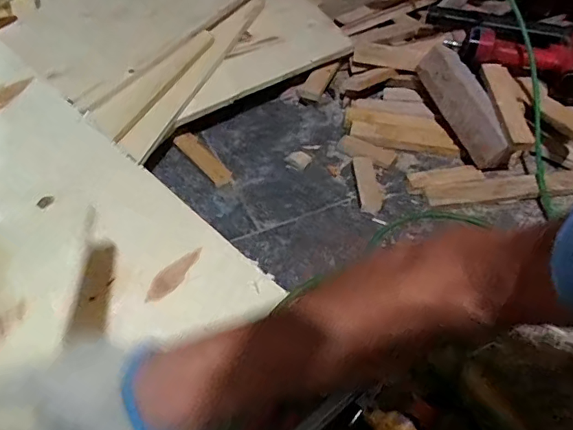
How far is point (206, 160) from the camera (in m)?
0.827
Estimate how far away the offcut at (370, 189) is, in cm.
81.4
